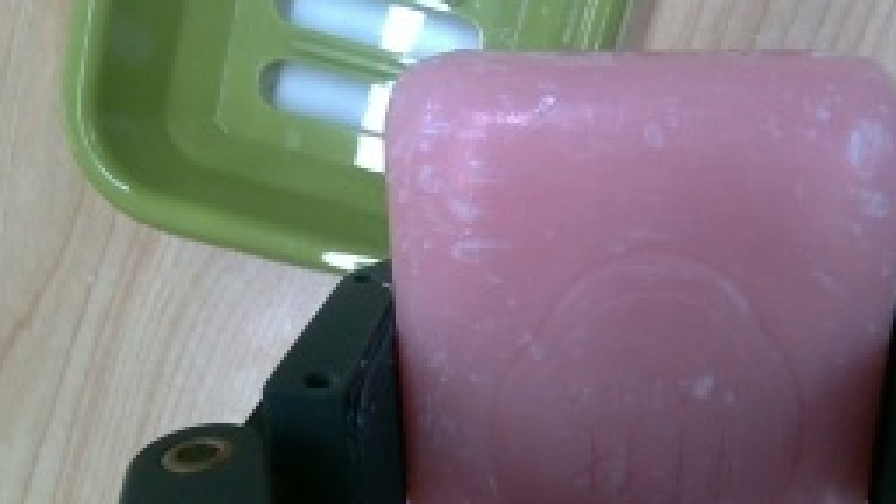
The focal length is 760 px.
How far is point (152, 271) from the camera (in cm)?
17.7
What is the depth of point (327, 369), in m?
0.07
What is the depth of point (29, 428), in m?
0.19
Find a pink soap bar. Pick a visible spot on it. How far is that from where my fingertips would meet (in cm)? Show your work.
Where the fingertips would meet: at (614, 355), depth: about 11.4 cm
Pink soap bar: at (649, 201), depth: about 6.6 cm
Ahead = object depth - fingertip depth = 6.6 - 11.4 = -4.8 cm
Right of the fingertips: about -0.1 cm
Down from the fingertips: about -1.6 cm
Straight-line distance = sqrt(ahead^2 + right^2 + down^2) = sqrt((-4.8)^2 + (-0.1)^2 + (-1.6)^2) = 5.1 cm
